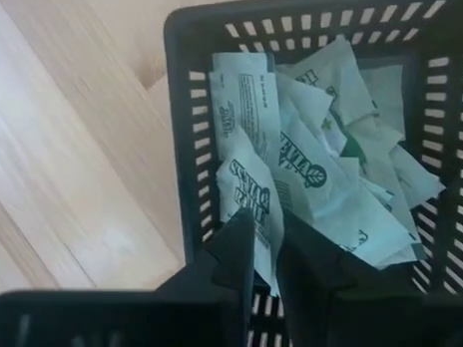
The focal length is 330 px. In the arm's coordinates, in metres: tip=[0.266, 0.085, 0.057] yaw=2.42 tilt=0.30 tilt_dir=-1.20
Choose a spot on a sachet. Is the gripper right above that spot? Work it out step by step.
Sachet: at (248, 191)
Spot straight below the gripper: (283, 174)
Error right in the image ≈ -0.008 m
Error up in the image ≈ 0.003 m
Image right, in the arm's axes = (cos(yaw), sin(yaw)) = (cos(2.42), sin(2.42)) = (-0.751, 0.661)
Image up, in the arm's axes = (-sin(yaw), cos(yaw)) = (-0.661, -0.751)
Move = error right × image right + error up × image up = -0.008 × (-0.751, 0.661) + 0.003 × (-0.661, -0.751) = (0.004, -0.008) m
New position = tip + move = (0.266, 0.085) + (0.004, -0.008) = (0.270, 0.077) m
Length of the move = √(0.004² + (-0.008)²) = 0.009 m
Lined up (within 0.02 m)? 0.009 < 0.02, so yes
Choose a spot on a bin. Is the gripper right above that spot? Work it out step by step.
Bin: at (188, 138)
Spot straight below the gripper: (283, 174)
Error right in the image ≈ -0.032 m
Error up in the image ≈ 0.025 m
Image right, in the arm's axes = (cos(yaw), sin(yaw)) = (cos(2.42), sin(2.42)) = (-0.751, 0.661)
Image up, in the arm's axes = (-sin(yaw), cos(yaw)) = (-0.661, -0.751)
Move = error right × image right + error up × image up = -0.032 × (-0.751, 0.661) + 0.025 × (-0.661, -0.751) = (0.008, -0.040) m
New position = tip + move = (0.266, 0.085) + (0.008, -0.040) = (0.274, 0.045) m
Length of the move = √(0.008² + (-0.040)²) = 0.041 m
Lined up (within 0.02 m)? 0.041 ≥ 0.02, so no
